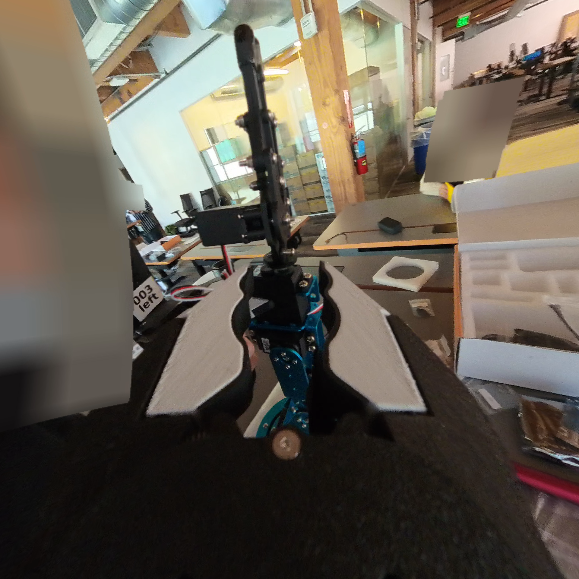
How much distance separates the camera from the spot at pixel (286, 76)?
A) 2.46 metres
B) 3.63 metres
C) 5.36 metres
B

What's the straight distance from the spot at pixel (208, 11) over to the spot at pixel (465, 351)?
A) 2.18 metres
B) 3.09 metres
B

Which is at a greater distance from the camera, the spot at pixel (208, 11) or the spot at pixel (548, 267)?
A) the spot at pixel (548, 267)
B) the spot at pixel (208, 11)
B

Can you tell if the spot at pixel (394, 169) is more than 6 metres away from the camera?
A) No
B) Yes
A

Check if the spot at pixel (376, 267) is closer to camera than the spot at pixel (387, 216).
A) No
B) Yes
B

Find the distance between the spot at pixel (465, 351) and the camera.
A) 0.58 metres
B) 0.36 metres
B

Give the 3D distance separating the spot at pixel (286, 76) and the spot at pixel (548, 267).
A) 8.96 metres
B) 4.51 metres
B

